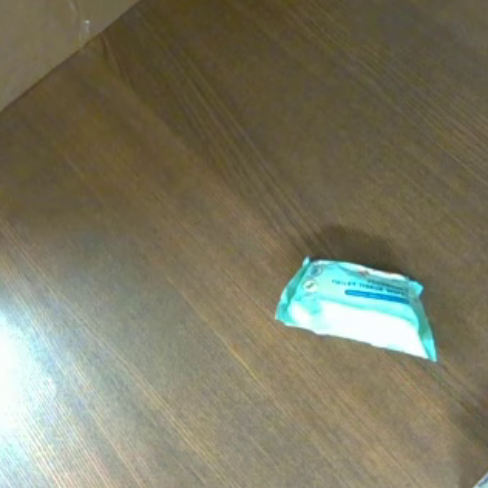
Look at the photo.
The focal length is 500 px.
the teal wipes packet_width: 59 millimeters
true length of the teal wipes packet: 112 millimeters
